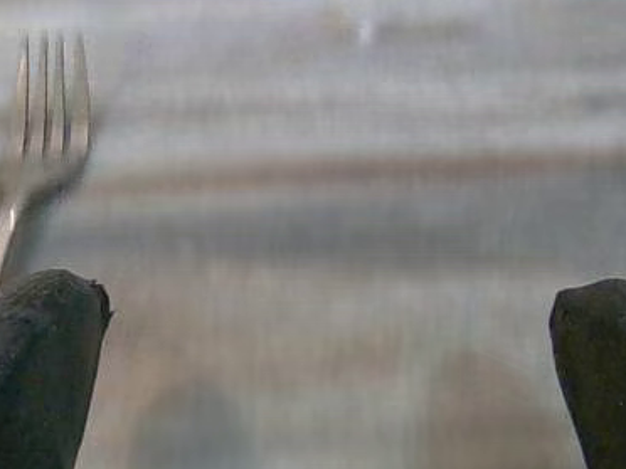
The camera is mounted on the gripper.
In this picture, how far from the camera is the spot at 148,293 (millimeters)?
129 millimeters.
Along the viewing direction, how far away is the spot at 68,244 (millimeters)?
141 millimeters.
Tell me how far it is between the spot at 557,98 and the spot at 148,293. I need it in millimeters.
107 millimeters.
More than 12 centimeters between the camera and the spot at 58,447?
No.
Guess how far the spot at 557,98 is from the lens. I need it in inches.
6.7 inches.
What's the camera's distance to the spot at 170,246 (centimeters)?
13.9 centimeters.
